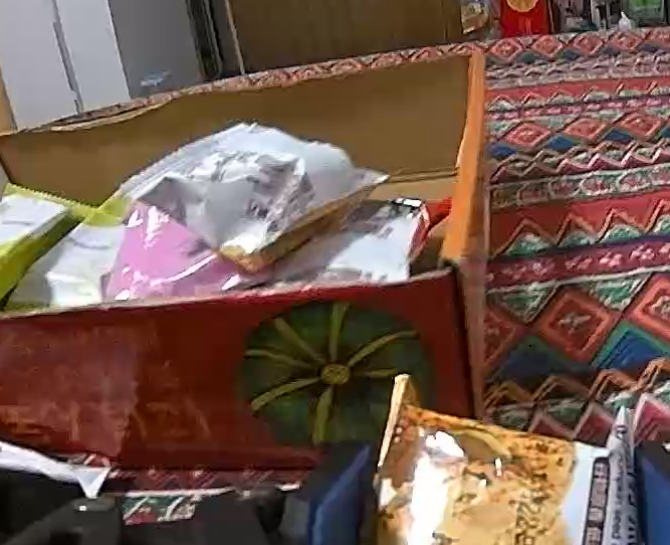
Operator: If you measured straight from pixel (425, 473) to pixel (21, 425) with a ruler, what would you get, in mm? Roughly is fine.
Robot: 182 millimetres.
Operator: Depth of pixel (99, 252) from the viewer, in mm? Roughly is fine.
Robot: 351 millimetres.
Operator: Pixel (78, 86) vs pixel (21, 425): how much deeper into the scene is the first, in mm? Roughly is fine.
Robot: 2604 millimetres.
